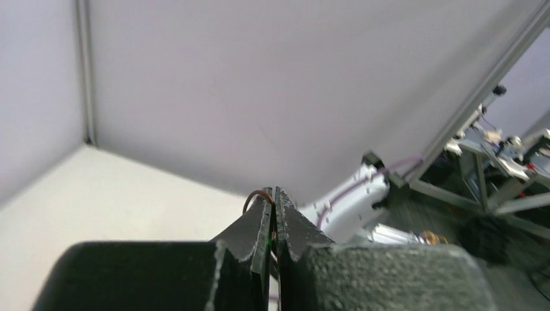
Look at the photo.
shallower of pixel x=95, y=50 and pixel x=363, y=237: Pixel x=95, y=50
Euclidean distance pixel x=231, y=114 to pixel x=363, y=237: 623 mm
line length pixel x=244, y=119 to pixel x=247, y=184: 247 mm
pixel x=244, y=119 range from camera: 833 mm
more distant: pixel x=231, y=114 or pixel x=300, y=199: Pixel x=300, y=199
which nearer pixel x=247, y=184 or pixel x=446, y=229: Pixel x=247, y=184
